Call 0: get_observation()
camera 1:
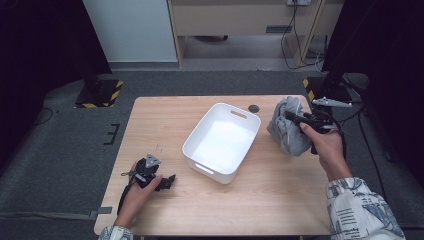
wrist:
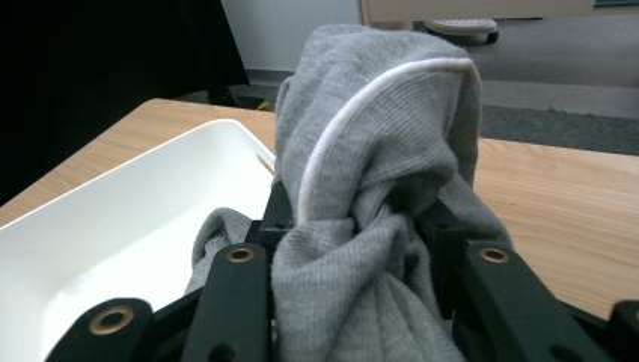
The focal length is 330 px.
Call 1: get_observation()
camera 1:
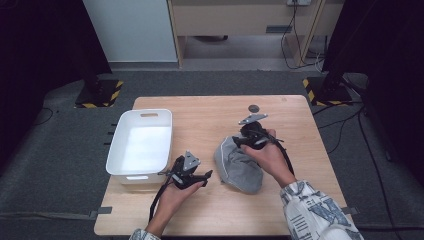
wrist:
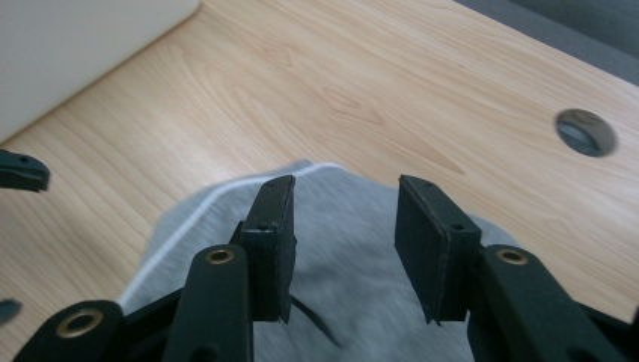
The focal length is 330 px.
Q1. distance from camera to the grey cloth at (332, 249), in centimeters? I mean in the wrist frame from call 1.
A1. Looks like 21.7 centimeters.

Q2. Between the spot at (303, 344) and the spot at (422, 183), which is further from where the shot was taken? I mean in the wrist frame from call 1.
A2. The farther one is the spot at (303, 344).

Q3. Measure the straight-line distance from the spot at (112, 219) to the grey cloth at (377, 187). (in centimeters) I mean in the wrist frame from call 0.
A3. Straight line: 37.0 centimeters.

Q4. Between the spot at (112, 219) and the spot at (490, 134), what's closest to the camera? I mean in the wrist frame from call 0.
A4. The spot at (112, 219) sits closer.

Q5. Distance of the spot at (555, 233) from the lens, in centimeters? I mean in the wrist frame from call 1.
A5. That's 22.7 centimeters.

